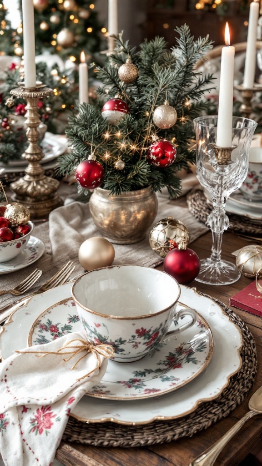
1. Tell me the width of the floral teacup @ (128, 309) in the real world. In centimetres, please.
11.6
2. Please tell me how long the crystal wine glass is. In centimetres, please.
24.5
3. Okay, and how long is the brass candlestick holder @ (34, 173)? In centimetres, please.
23.1
4. Can you estimate how wide the white taper candle @ (225, 93) actually is? In centimetres, please.
1.8
5. I want to know how far the crystal wine glass is from the camera. In centimetres, please.
105.1
